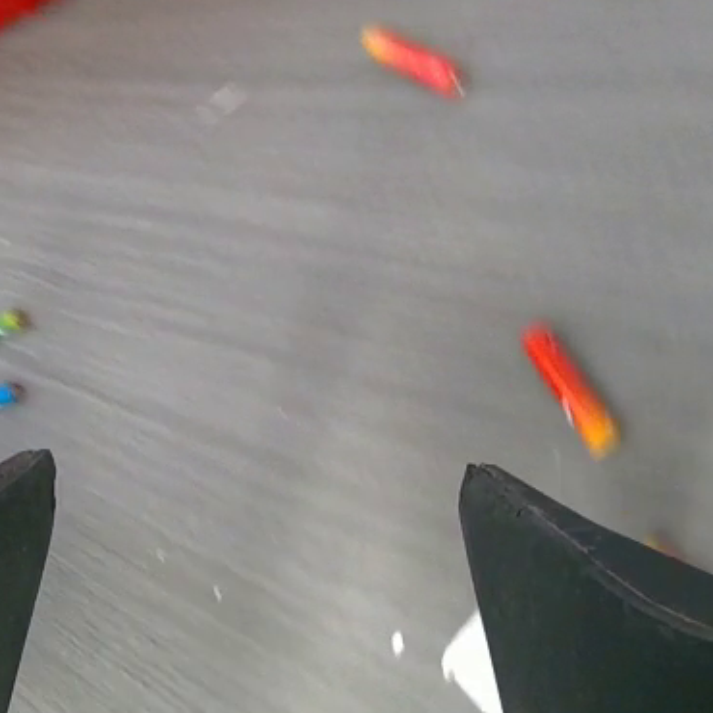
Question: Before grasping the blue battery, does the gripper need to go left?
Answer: Yes

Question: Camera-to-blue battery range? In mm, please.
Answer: 389 millimetres

